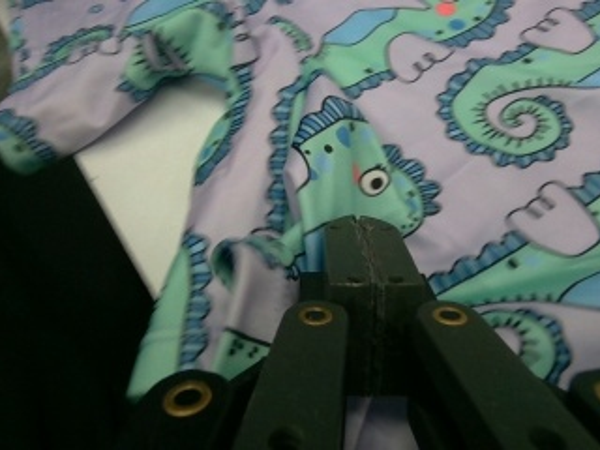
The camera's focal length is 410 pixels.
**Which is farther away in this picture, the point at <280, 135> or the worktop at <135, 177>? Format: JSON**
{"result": "worktop at <135, 177>"}

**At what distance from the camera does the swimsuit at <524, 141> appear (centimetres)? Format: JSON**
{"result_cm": 12.5}

